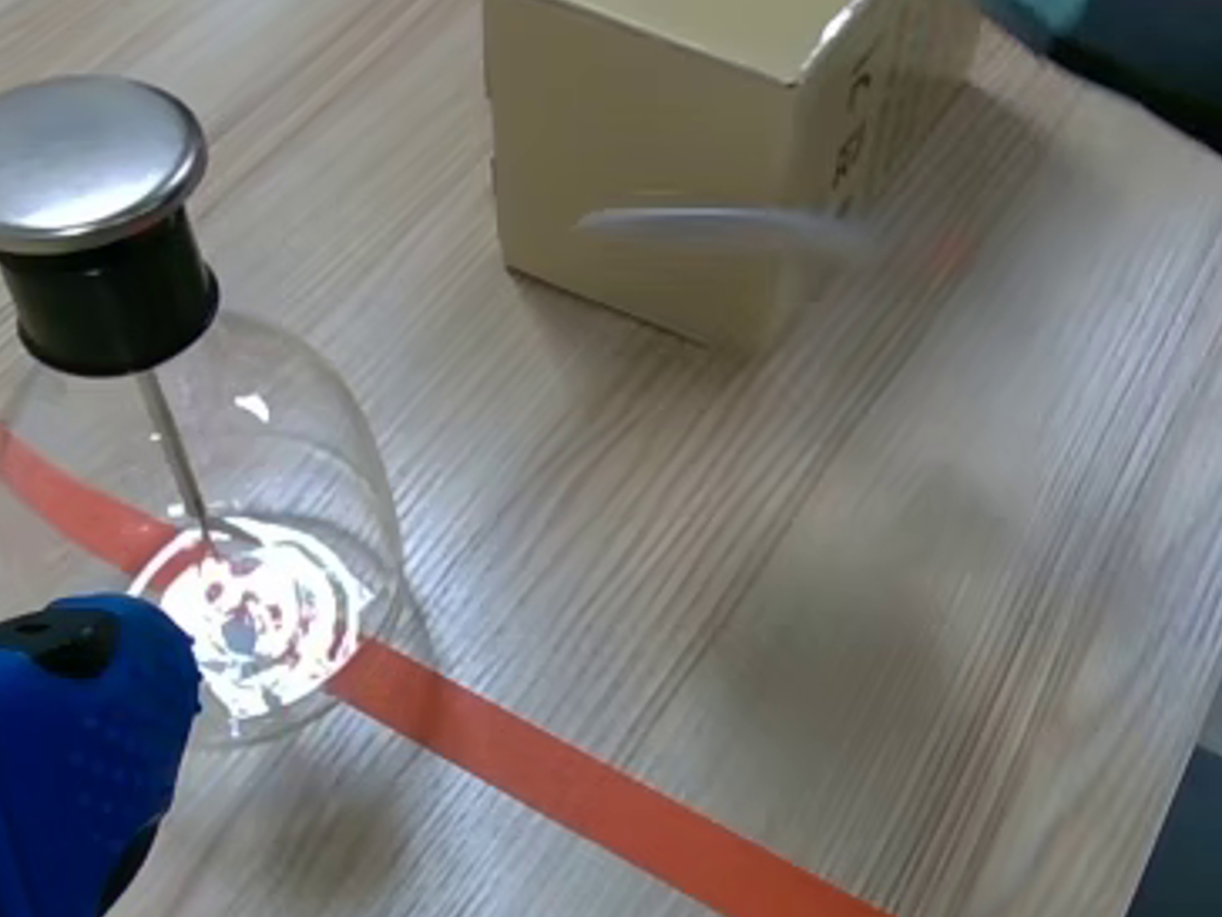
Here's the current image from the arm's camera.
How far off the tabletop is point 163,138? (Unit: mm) 154
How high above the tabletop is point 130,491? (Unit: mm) 83
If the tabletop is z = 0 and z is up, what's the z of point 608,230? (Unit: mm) 33
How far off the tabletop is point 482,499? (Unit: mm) 0
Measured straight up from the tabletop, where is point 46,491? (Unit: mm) 81
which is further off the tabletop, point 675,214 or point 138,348 point 138,348
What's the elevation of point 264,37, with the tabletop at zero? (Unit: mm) 0
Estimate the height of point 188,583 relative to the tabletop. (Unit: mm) 60
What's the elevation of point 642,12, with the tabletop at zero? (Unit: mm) 103
